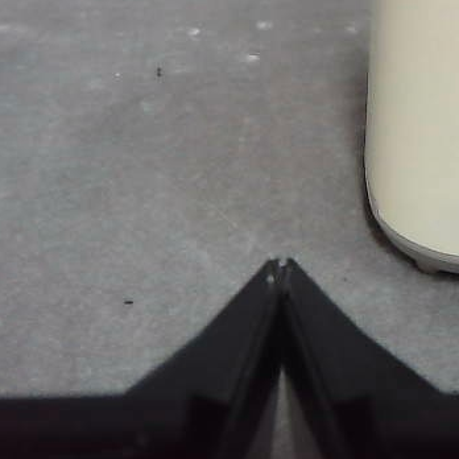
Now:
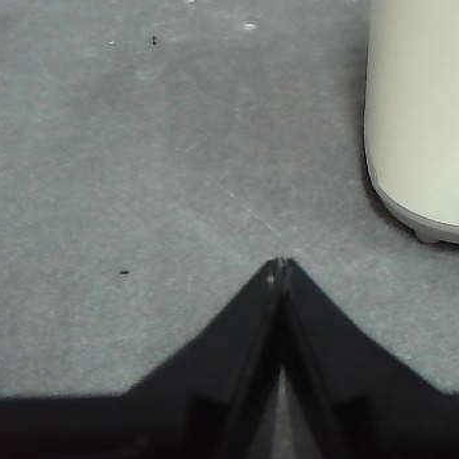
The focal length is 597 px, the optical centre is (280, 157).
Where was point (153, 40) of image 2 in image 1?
[158, 71]
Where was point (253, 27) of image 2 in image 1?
[256, 58]
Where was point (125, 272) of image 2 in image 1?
[130, 302]
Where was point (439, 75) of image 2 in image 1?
[437, 110]
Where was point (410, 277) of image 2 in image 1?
[411, 307]
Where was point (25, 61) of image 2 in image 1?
[33, 92]
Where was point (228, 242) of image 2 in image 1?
[232, 271]
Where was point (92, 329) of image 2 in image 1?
[97, 359]
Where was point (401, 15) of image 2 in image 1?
[399, 52]
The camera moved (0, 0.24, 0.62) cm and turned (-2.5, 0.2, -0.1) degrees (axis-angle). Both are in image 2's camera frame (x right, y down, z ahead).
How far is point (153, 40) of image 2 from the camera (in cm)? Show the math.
In image 1: (158, 71)
Lens distortion: small
Corrected for the turn = (158, 71) rotated by (2.5, -0.2, 0.1) degrees = (155, 44)
Shift in y = 44 − 40 = 4 px, too small to triangulate
Estimated depth ≈ 47.0 cm
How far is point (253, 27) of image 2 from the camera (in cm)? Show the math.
In image 1: (256, 58)
Lens distortion: small
Corrected for the turn = (256, 58) rotated by (2.5, -0.2, 0.1) degrees = (254, 31)
Shift in y = 31 − 27 = 4 px, too small to triangulate
Estimated depth ≈ 48.2 cm
